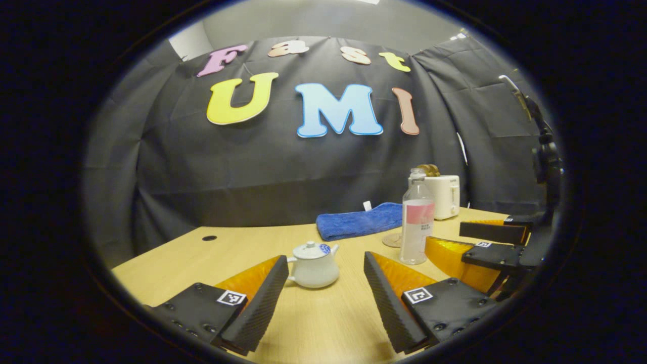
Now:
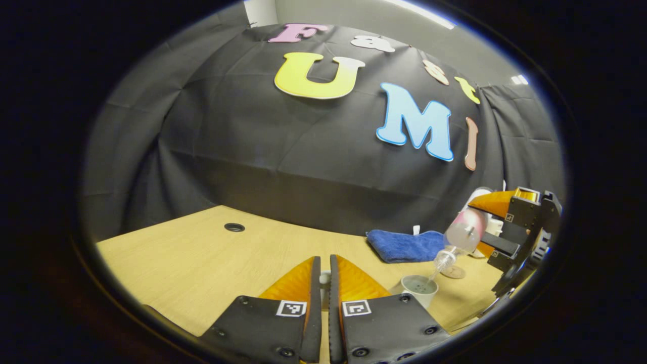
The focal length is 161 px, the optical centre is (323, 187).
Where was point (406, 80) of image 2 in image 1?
[322, 74]
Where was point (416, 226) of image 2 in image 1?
[366, 202]
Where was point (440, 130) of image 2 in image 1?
[362, 109]
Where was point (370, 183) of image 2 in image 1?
[304, 177]
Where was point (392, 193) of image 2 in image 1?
[328, 179]
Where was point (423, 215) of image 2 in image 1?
[371, 190]
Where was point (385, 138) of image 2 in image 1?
[306, 134]
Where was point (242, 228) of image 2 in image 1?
[215, 238]
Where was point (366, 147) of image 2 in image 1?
[292, 147]
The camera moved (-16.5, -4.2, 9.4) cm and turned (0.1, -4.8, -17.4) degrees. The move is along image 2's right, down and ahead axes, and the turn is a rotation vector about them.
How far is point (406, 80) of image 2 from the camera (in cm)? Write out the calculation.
In image 1: (322, 74)
Lens distortion: too large to triangulate
Depth ≈ 52.5 cm
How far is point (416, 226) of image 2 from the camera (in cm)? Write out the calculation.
In image 1: (366, 202)
Lens distortion: too large to triangulate
Depth ≈ 55.9 cm
